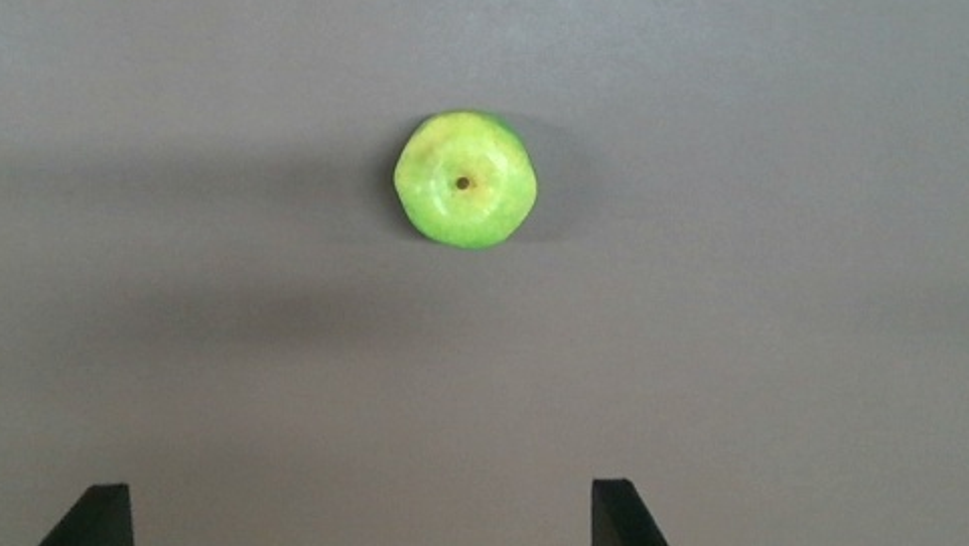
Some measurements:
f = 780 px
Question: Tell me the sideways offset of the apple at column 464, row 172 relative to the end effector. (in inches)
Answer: right 1.6

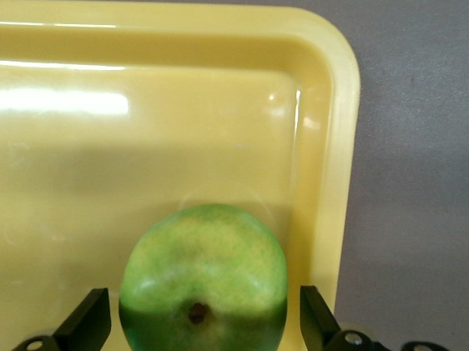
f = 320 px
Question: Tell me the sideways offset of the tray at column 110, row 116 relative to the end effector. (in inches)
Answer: left 2.2

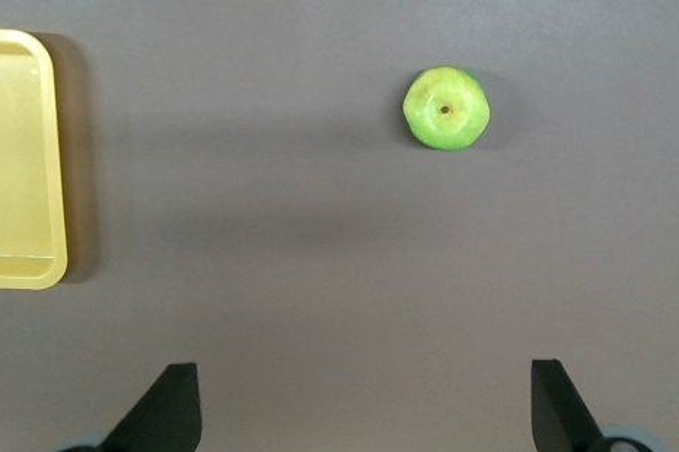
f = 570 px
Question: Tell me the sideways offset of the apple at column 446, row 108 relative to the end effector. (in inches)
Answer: right 2.1

